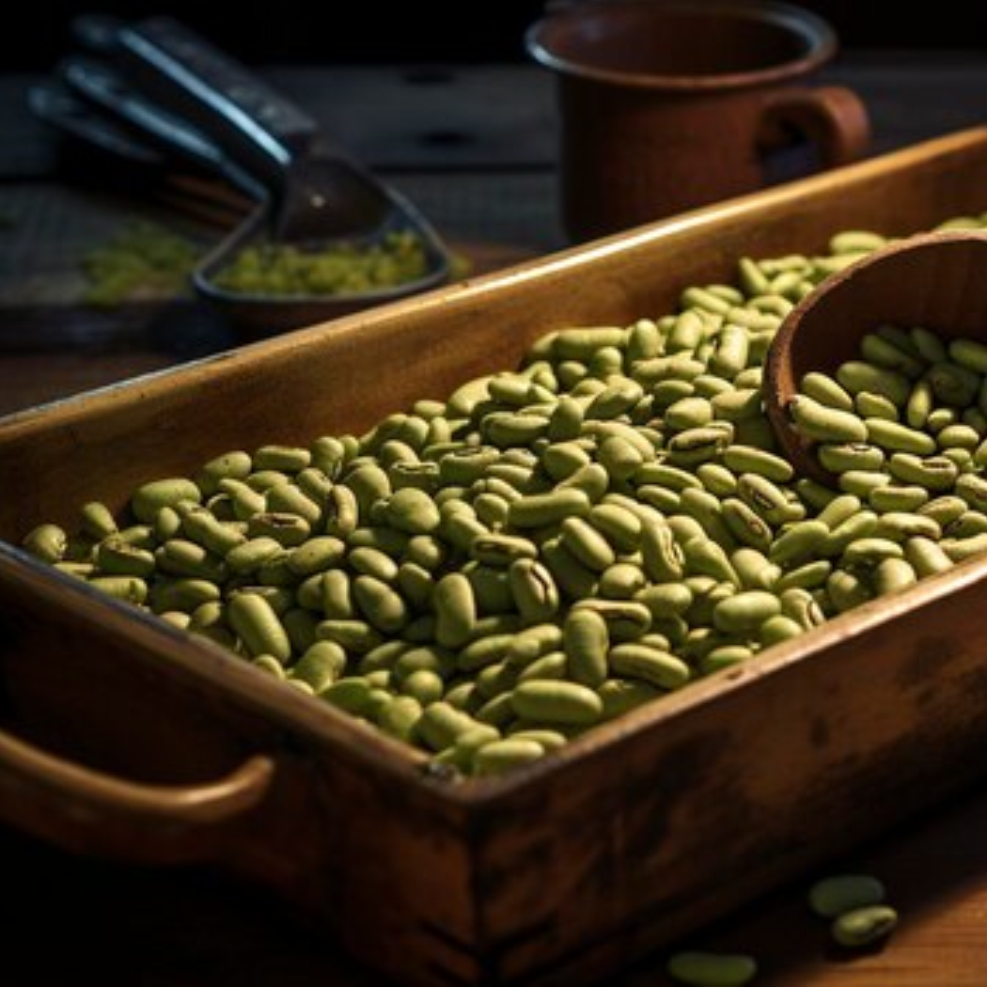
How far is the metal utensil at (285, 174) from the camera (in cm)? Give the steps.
Edge pixels: (112, 29), (424, 292)
Real size ≈ 9.8 cm
Size in the image = sqrt((424 - 112)^2 + (292 - 29)^2) = 408 px
Focal length ≈ 3430 px
Depth = focal length * real size / size in the image = 3430 * 9.8 / 408 = 82.4 cm
